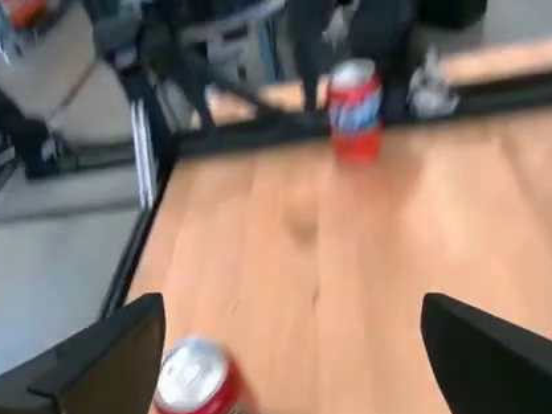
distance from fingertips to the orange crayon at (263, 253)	No orange crayon in this image.
the red can at (211, 397) lateral offset from the fingertips	Left: 4.2 cm.
